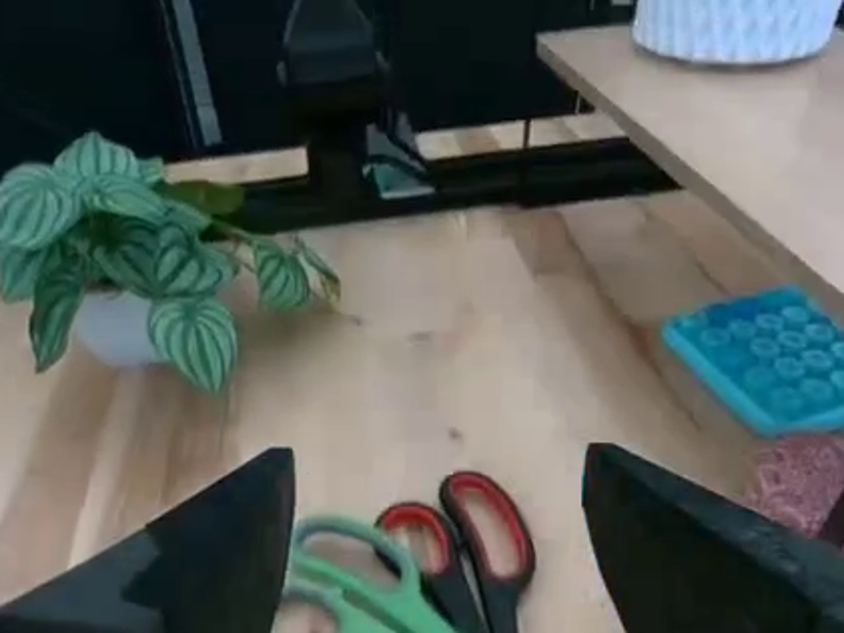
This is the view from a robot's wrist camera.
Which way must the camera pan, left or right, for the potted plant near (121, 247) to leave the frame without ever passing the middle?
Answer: right
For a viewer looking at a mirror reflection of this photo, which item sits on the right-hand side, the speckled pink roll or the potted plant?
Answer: the potted plant
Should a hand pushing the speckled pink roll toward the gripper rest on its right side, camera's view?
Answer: yes
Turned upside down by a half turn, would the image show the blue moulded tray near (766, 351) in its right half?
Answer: no
